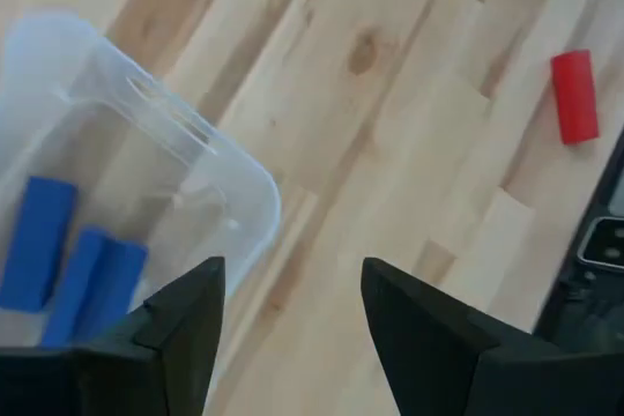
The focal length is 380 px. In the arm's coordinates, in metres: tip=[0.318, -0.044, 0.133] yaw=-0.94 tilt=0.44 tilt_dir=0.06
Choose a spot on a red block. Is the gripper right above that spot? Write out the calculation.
Red block: at (576, 97)
Where the gripper would land: (227, 244)
Error right in the picture ≈ 0.299 m
Error up in the picture ≈ 0.121 m
Picture right, in the arm's axes = (cos(yaw), sin(yaw)) = (cos(-0.94), sin(-0.94)) = (0.590, -0.808)
Picture up, in the arm's axes = (-sin(yaw), cos(yaw)) = (0.808, 0.590)
Move = error right · picture right + error up · picture up = 0.299 · (0.590, -0.808) + 0.121 · (0.808, 0.590) = (0.274, -0.170) m
Goal = tip + move = (0.318, -0.044) + (0.274, -0.170) = (0.592, -0.214) m
Distance to move = √(0.274² + (-0.170)²) = 0.322 m
Lined up (within 0.02 m)? 0.322 ≥ 0.02, so no
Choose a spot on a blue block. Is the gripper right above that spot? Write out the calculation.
Blue block: at (49, 198)
Where the gripper would land: (227, 244)
Error right in the picture ≈ -0.103 m
Error up in the picture ≈ 0.030 m
Picture right, in the arm's axes = (cos(yaw), sin(yaw)) = (cos(-0.94), sin(-0.94)) = (0.590, -0.808)
Picture up, in the arm's axes = (-sin(yaw), cos(yaw)) = (0.808, 0.590)
Move = error right · picture right + error up · picture up = -0.103 · (0.590, -0.808) + 0.030 · (0.808, 0.590) = (-0.037, 0.101) m
Goal = tip + move = (0.318, -0.044) + (-0.037, 0.101) = (0.281, 0.057) m
Distance to move = √((-0.037)² + 0.101²) = 0.108 m
Lined up (within 0.02 m)? 0.108 ≥ 0.02, so no
